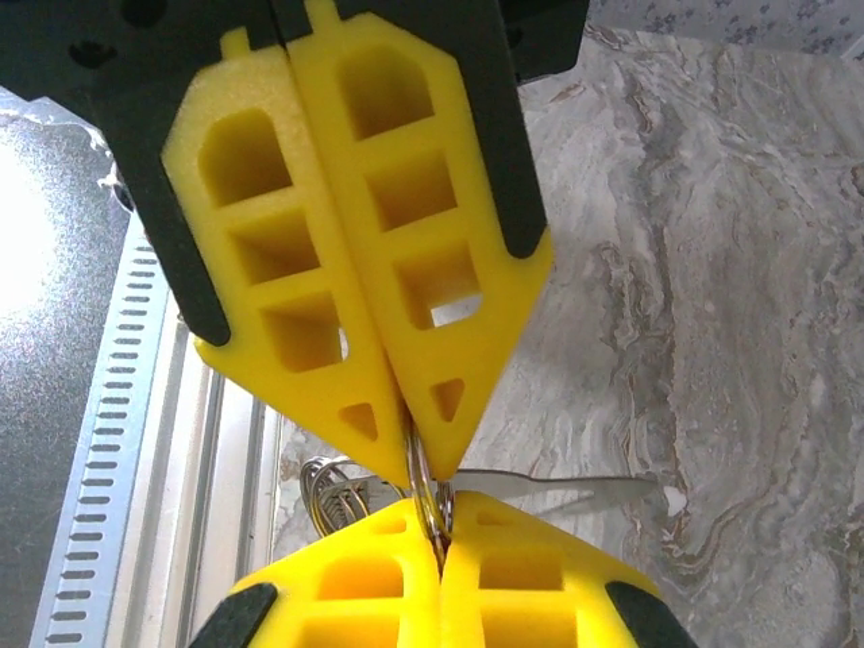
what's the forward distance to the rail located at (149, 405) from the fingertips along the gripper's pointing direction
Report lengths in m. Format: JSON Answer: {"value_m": 0.236}
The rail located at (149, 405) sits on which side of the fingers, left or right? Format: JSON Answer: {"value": "left"}
